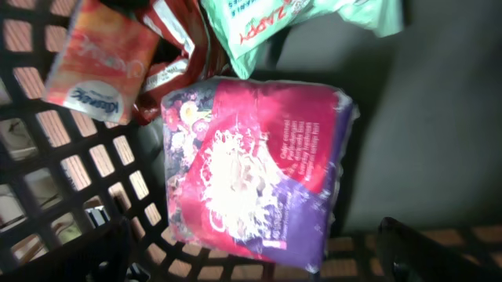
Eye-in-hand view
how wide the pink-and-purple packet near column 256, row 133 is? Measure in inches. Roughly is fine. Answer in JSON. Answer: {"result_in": 5}
